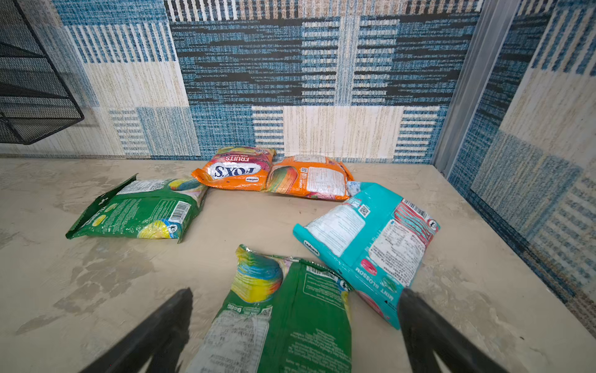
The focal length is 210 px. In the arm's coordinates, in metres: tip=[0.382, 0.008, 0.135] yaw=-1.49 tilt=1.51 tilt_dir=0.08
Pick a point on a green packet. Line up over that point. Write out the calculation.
Green packet: pixel (147, 209)
Spot straight below the gripper: below the image
Gap right in the image ~ -0.208 m
Gap up in the image ~ 0.186 m
Image right, in the arm's axes = (cos(yaw), sin(yaw)) = (cos(-1.49), sin(-1.49)) = (0.081, -0.997)
Image up, in the arm's axes = (-sin(yaw), cos(yaw)) = (0.997, 0.081)
Move = gap right * image right + gap up * image up = -0.208 * (0.081, -0.997) + 0.186 * (0.997, 0.081) = (0.169, 0.222) m
Goal = tip + move = (0.382, 0.008) + (0.169, 0.222) = (0.551, 0.230) m
Length of the move = sqrt(0.169**2 + 0.222**2) = 0.279 m
Lined up before the move (within 0.02 m)? 0.279 >= 0.02, so no
